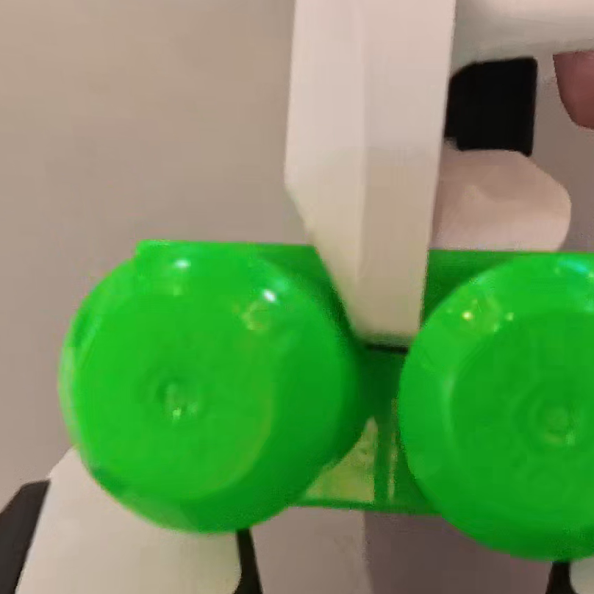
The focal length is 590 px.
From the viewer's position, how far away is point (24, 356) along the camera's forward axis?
0.272 metres

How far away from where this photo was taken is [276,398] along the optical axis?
0.186ft

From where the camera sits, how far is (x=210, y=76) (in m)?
0.296

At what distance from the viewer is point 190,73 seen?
302 millimetres

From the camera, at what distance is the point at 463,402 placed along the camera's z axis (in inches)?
2.03

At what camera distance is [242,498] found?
2.32 inches

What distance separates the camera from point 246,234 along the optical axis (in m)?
0.253

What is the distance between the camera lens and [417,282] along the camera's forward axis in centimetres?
5.9
